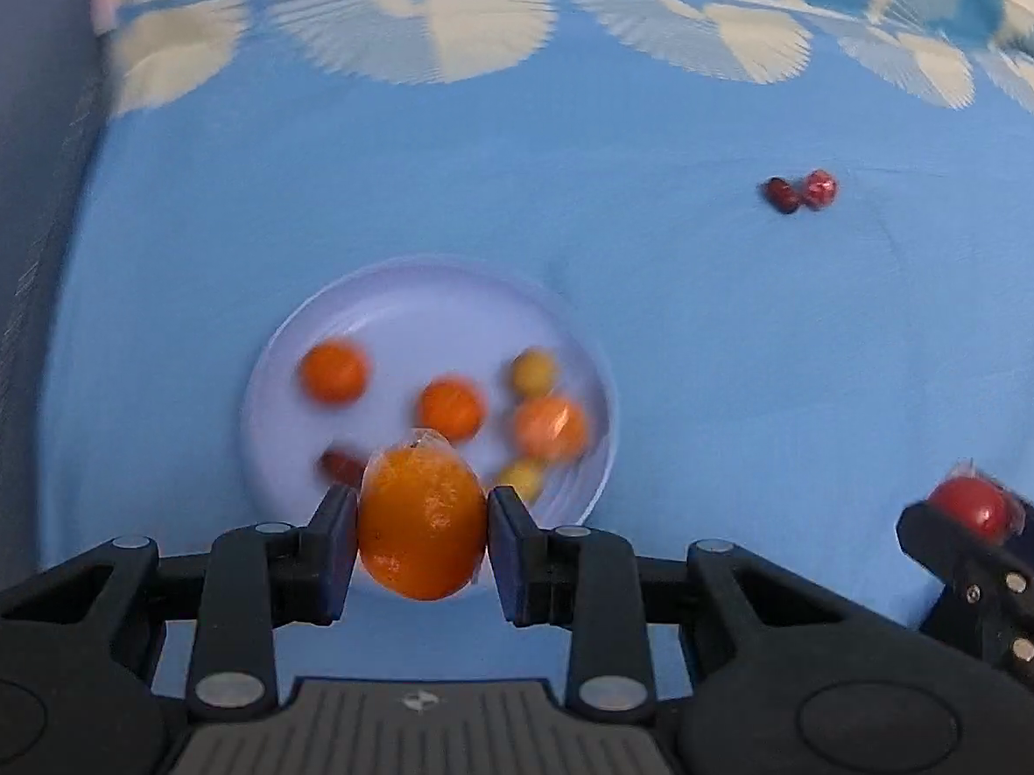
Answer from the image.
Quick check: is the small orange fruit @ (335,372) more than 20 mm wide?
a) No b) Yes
b
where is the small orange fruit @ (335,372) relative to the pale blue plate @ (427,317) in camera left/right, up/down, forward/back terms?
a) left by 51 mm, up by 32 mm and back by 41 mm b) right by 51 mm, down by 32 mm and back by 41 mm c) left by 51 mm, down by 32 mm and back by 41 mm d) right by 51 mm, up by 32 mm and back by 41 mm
c
